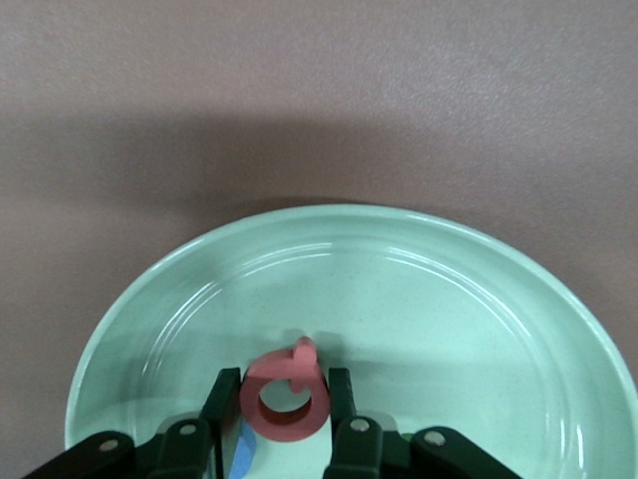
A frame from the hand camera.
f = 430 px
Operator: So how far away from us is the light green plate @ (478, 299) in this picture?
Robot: roughly 15.2cm
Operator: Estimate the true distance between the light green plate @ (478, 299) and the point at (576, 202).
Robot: roughly 4.7cm
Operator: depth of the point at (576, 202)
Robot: roughly 14.7cm
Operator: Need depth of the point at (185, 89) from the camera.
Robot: roughly 14.5cm
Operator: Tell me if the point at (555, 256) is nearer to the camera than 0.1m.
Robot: no
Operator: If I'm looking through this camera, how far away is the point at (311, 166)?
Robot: roughly 14.9cm
